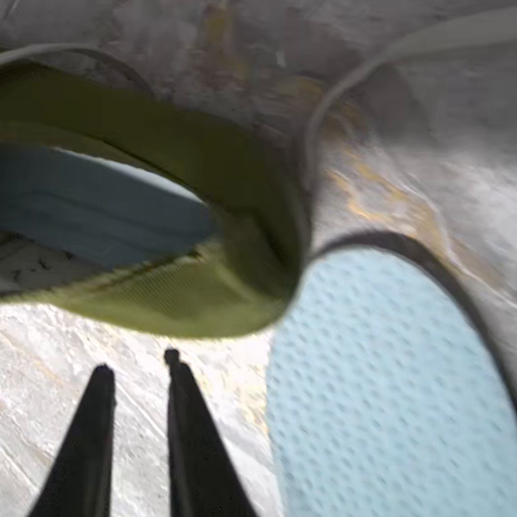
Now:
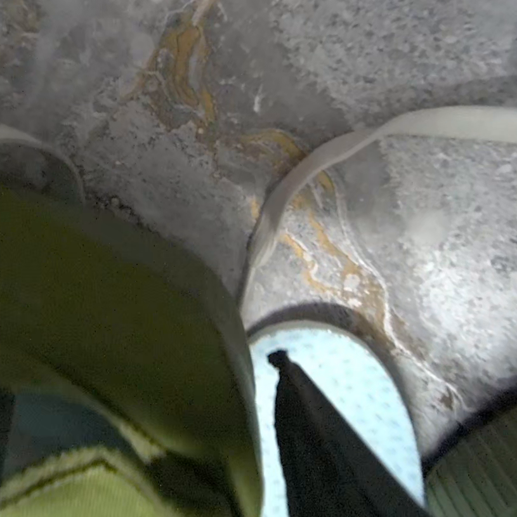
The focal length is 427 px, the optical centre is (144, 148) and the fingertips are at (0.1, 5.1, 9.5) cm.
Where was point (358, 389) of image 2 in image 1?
[419, 311]
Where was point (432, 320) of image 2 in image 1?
[500, 243]
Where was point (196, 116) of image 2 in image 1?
[234, 77]
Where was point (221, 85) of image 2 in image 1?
[250, 49]
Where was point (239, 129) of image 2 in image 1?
[269, 82]
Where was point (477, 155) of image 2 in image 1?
[511, 66]
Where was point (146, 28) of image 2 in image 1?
[189, 19]
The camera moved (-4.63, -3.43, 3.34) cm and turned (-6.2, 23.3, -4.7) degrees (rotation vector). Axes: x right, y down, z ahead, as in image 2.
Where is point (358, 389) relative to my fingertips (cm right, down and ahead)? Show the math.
Match in image 1: (419, 311)
Lens distortion: small
With the camera's turn undone = (419, 311) rotated by (6.2, -23.3, 4.7) degrees = (201, 252)
Disparity in x = 201 - 358 = -157 px
Pixels from centre = 201 - 144 = 57 px
Depth = (focal length · move right - pixels from centre · move ahead) / disparity = (427 · (-4.63) - 57 · 3.34) / (-157) = (-1977.01 - 190.38) / (-157) = -2167.39 / (-157) = 13.8 cm
Right of the camera ≈ 6.9 cm
Down from the camera ≈ 7.3 cm
From the fingertips = (right, down, depth) - fingertips = (6.9, 7.3, 13.8) - (0.1, 5.1, 9.5) = (6.8, 2.2, 4.3) cm
Between the fingers? no
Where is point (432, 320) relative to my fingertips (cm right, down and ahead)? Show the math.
Match in image 1: (500, 243)
Lens distortion: small
With the camera's turn undone = (500, 243) rotated by (6.2, -23.3, 4.7) degrees = (262, 198)
Disparity in x = 262 - 432 = -170 px
Pixels from centre = 262 - 144 = 118 px
Depth = (focal length · move right - pixels from centre · move ahead) / disparity = (427 · (-4.63) - 118 · 3.34) / (-170) = (-1977.01 - 394.12) / (-170) = -2371.13 / (-170) = 13.9 cm
Right of the camera ≈ 9.4 cm
Down from the camera ≈ 5.2 cm
From the fingertips = (right, down, depth) - fingertips = (9.4, 5.2, 13.9) - (0.1, 5.1, 9.5) = (9.3, 0.1, 4.4) cm
Between the fingers? no
